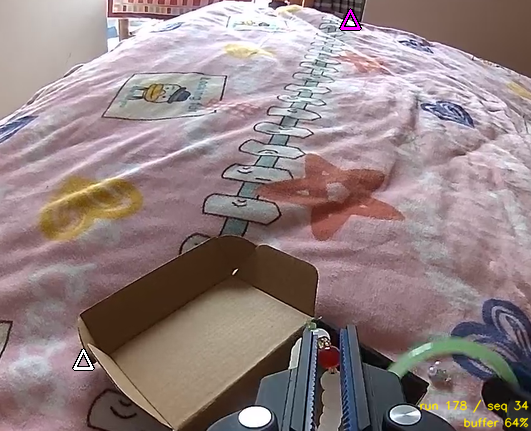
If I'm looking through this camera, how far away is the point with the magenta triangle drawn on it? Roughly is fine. The estimated depth of the point with the magenta triangle drawn on it from the camera is 220 cm.
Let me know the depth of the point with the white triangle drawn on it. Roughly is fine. The distance from the camera to the point with the white triangle drawn on it is 27 cm.
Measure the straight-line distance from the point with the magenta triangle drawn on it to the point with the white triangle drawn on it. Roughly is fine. The straight-line distance between the point with the magenta triangle drawn on it and the point with the white triangle drawn on it is 247 cm.
